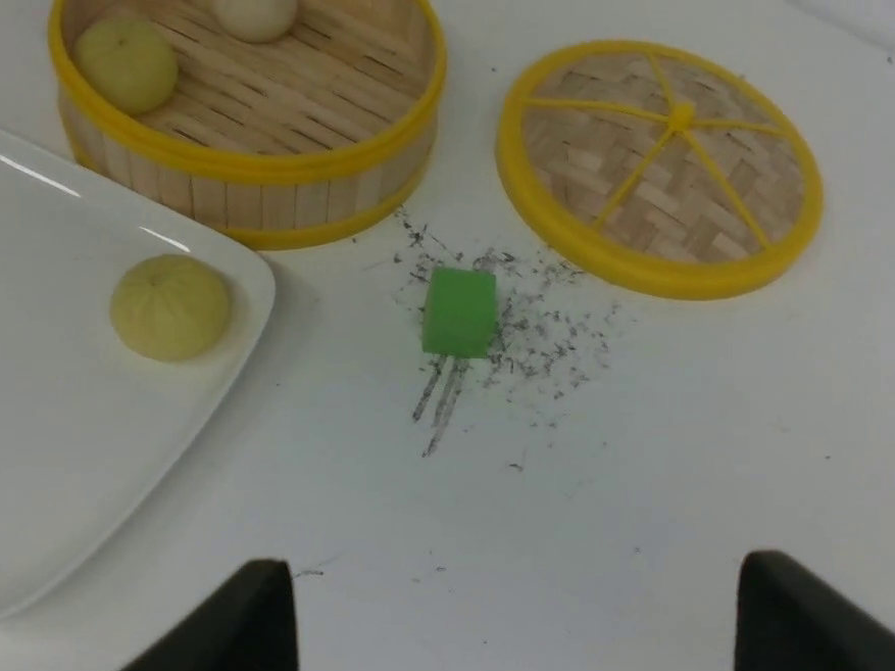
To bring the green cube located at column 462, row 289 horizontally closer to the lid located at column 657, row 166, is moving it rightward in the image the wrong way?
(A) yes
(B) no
(B)
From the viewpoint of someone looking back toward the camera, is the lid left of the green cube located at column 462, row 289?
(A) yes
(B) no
(A)
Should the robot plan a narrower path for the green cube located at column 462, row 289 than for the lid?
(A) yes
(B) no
(A)
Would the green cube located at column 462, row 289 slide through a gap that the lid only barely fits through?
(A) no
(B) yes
(B)
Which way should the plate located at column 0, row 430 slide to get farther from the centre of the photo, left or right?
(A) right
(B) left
(B)
